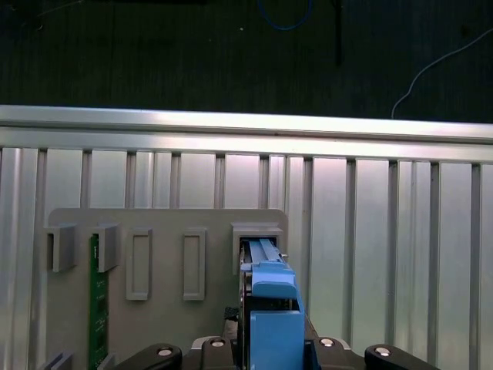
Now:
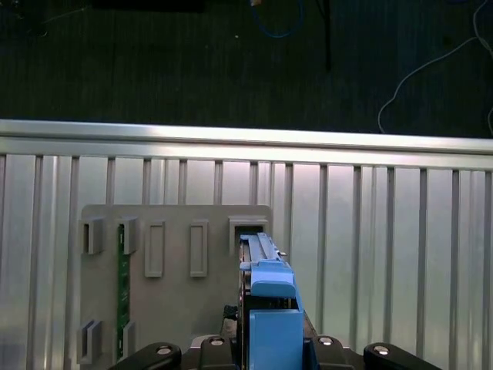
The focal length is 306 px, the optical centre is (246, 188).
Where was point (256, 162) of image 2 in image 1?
[267, 155]
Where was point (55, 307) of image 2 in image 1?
[15, 338]
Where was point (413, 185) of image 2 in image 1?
[463, 184]
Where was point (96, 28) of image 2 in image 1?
[94, 21]
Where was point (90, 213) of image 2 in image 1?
[59, 219]
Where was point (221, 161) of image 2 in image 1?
[223, 154]
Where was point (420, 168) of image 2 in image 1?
[472, 163]
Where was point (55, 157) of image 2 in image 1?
[17, 150]
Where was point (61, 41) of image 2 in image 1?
[57, 35]
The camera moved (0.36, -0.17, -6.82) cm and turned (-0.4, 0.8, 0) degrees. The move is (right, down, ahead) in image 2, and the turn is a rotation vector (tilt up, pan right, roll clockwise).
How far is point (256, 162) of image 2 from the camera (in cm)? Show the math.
In image 1: (267, 155)
Lens distortion: small
With the camera's turn undone = (267, 155) rotated by (0.4, -0.8, 0) degrees = (263, 153)
Shift in y = 153 − 162 = -9 px, too small to triangulate
Depth ≈ 34.5 cm
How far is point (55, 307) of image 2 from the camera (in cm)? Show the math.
In image 1: (15, 338)
Lens distortion: small
With the camera's turn undone = (15, 338) rotated by (0.4, -0.8, 0) degrees = (9, 337)
Shift in x = 9 − 55 = -46 px
Pixels from centre = 9 − 246 = -237 px
Depth = (focal length × move right − pixels from centre × move ahead) ÷ shift = (306 × 0.36 − (-237) × (-6.82)) ÷ (-46) = (110.16 − 1616.34) ÷ (-46) = -1506.18 ÷ (-46) = 32.7 cm
